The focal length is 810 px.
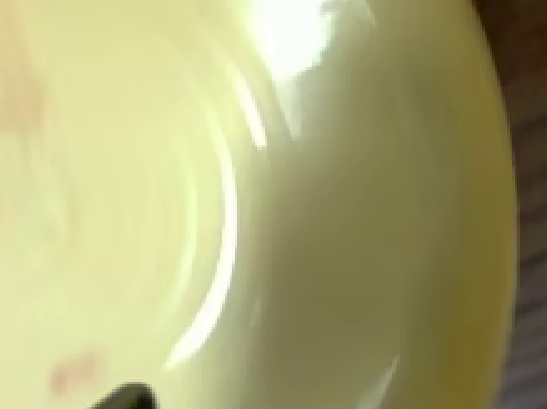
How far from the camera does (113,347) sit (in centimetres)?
17.1

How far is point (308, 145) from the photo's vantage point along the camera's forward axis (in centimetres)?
15.3

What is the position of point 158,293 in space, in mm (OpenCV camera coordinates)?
(-22, 17, 166)

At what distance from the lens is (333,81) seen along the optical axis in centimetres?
14.7

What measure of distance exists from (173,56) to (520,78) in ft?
0.212

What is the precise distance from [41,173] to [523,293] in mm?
97

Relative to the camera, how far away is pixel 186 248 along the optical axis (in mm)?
162

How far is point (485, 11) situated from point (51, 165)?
8.7 cm

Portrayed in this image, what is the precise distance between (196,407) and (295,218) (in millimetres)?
46

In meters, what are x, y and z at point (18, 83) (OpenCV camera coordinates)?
(-0.047, -0.023, 0.157)

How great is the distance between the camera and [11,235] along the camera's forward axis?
167 mm

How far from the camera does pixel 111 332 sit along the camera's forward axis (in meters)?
0.170

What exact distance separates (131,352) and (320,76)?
0.224 ft

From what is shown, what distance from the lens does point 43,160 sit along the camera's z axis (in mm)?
162

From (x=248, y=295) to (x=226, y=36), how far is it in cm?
5.1

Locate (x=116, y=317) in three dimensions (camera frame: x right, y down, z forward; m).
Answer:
(-0.030, 0.022, 0.169)

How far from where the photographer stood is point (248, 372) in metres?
0.170

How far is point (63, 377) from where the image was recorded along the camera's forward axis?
0.173 m
